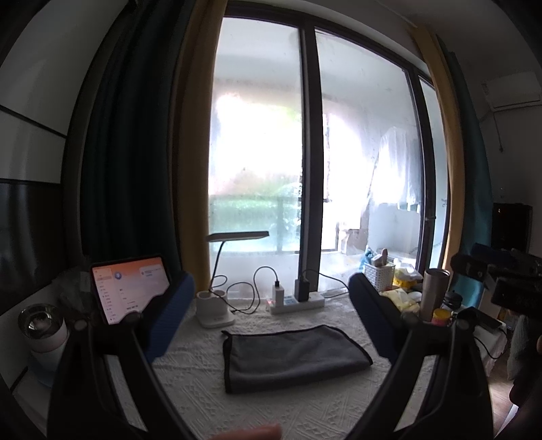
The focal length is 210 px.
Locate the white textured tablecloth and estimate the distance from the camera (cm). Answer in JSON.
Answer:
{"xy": [189, 389], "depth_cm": 26.3}

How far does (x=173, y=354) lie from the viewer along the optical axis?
0.352 m

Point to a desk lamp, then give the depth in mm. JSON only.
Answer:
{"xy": [216, 307], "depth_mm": 543}

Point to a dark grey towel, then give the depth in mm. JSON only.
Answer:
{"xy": [291, 355], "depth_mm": 385}

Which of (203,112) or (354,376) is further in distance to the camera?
(203,112)

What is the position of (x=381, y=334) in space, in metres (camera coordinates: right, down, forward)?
(0.049, 0.050, 0.070)

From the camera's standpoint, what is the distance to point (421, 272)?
1.033m

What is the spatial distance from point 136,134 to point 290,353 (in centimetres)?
71.9

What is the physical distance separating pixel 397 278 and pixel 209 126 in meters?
0.855

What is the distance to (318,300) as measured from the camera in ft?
2.093

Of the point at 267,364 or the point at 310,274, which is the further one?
the point at 310,274

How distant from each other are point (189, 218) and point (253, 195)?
279 mm

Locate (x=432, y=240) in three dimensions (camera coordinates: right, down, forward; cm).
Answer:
(104.6, 13.6, 102.3)

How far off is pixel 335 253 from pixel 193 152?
710 millimetres

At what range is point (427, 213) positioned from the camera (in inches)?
39.61

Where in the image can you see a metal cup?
(42, 325)

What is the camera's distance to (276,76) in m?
0.755

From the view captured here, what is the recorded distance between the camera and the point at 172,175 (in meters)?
0.551

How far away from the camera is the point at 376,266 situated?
2.221 ft

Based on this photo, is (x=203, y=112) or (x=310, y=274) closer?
(x=203, y=112)

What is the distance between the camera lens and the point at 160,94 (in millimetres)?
455
